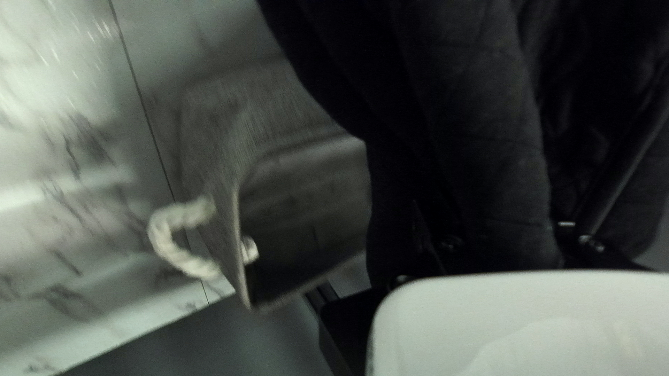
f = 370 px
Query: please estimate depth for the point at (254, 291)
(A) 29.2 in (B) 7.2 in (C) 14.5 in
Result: (C) 14.5 in
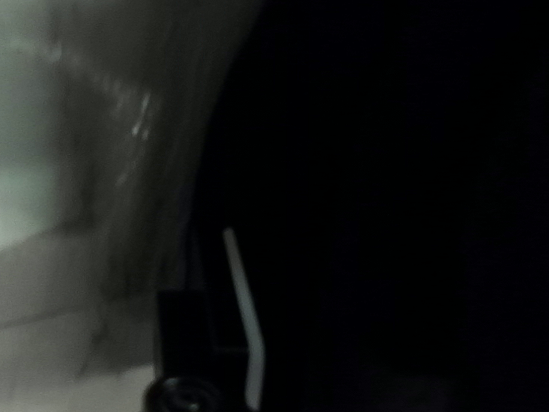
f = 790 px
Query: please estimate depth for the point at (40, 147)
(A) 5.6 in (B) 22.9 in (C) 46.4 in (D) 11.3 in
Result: (A) 5.6 in
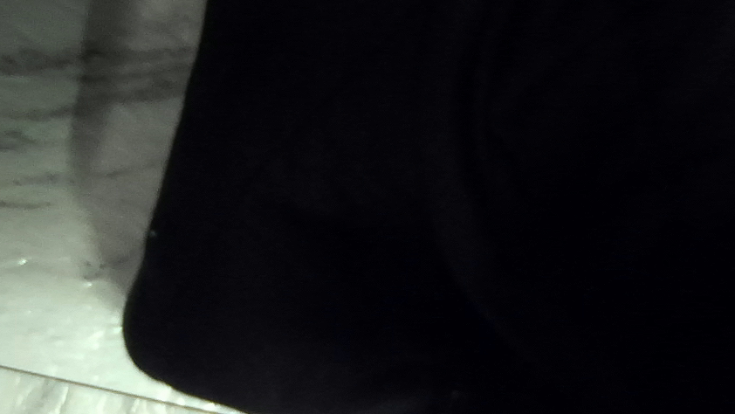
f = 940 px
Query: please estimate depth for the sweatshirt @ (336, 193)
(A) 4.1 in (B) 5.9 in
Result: (B) 5.9 in
